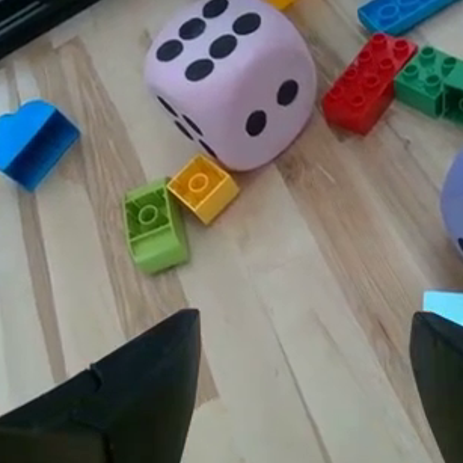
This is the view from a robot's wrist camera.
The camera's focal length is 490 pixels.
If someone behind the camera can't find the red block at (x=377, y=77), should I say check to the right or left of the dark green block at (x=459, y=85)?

Left.

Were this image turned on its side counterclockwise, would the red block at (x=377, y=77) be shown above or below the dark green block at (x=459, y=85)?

Below.

